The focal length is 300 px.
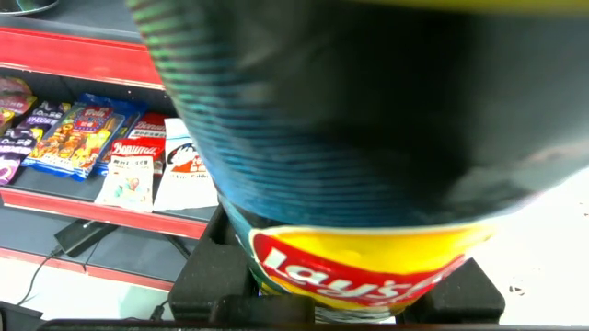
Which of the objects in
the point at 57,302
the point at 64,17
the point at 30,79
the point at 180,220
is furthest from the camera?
the point at 57,302

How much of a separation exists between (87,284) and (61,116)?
1.902 feet

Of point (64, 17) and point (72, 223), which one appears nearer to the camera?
point (64, 17)

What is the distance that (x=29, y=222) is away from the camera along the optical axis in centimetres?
100.6

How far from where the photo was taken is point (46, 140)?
27.68 inches

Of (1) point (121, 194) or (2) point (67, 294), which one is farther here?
(2) point (67, 294)

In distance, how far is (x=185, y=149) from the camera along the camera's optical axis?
2.215ft

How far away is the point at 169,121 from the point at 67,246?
61.6cm

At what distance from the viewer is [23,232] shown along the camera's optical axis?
0.993 m

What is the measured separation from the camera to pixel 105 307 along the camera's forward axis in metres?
0.955

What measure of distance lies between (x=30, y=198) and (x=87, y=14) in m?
0.546

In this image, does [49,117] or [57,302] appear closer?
[49,117]

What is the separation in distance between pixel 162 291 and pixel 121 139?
54.5 cm

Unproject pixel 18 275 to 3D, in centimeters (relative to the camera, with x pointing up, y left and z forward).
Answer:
(-36.9, 92.3, 100.1)

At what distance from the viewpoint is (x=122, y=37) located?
0.332 m

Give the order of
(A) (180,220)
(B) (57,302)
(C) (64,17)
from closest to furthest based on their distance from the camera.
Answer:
1. (C) (64,17)
2. (A) (180,220)
3. (B) (57,302)

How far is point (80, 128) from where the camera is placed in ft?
2.368

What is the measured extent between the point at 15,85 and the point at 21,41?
669 millimetres

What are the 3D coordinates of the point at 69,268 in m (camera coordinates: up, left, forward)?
(-0.348, 0.754, 1.001)

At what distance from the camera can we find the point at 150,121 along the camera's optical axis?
752mm

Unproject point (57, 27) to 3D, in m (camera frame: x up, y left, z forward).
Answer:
(0.145, 0.247, 0.311)

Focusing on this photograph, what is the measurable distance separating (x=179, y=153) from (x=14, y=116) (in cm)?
48.1

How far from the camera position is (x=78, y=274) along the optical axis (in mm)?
1010
